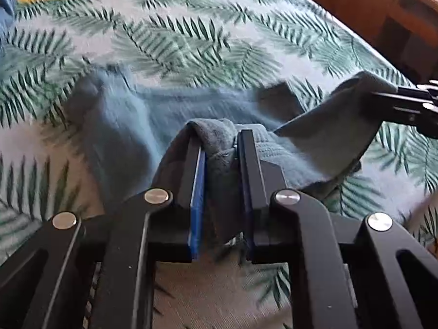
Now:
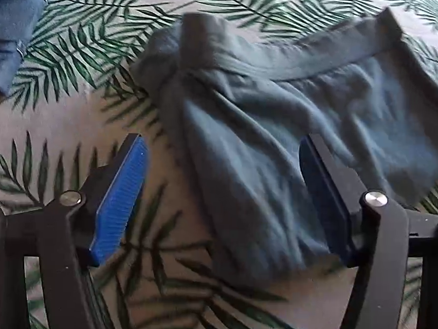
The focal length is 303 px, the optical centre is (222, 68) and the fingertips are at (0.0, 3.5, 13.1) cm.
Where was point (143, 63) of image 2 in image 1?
[71, 101]
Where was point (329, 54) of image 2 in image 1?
[213, 98]
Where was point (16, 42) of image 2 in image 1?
out of view
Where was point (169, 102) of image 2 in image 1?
[88, 131]
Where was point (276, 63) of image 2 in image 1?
[170, 104]
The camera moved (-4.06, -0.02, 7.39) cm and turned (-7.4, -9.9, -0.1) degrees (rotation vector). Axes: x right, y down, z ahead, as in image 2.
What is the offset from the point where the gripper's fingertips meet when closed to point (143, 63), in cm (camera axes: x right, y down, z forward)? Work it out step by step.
Same point in image 1: (71, 101)
Lens distortion: too large to triangulate
Depth by eye ≈ 18.7 cm
Right of the camera = (x − centre x) × depth / focal length = (143 − 222) × 18.7 / 303 = -4.9 cm
Down from the camera = (y − centre y) × depth / focal length = (63 − 68) × 18.7 / 303 = -0.3 cm
From the fingertips = (right, down, depth) − fingertips = (-4.9, -0.3, 18.7) − (0.0, 3.5, 13.1) = (-4.9, -3.8, 5.6) cm
Would closing now pinch that exact spot? no
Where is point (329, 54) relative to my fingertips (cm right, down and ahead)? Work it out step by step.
Same point in image 1: (213, 98)
Lens distortion: too large to triangulate
Depth by eye ≈ 20.3 cm
Right of the camera ≈ 7.5 cm
Down from the camera ≈ -0.9 cm
From the fingertips = (right, down, depth) − fingertips = (7.5, -0.9, 20.3) − (0.0, 3.5, 13.1) = (7.5, -4.4, 7.2) cm
Would closing now pinch that exact spot? no
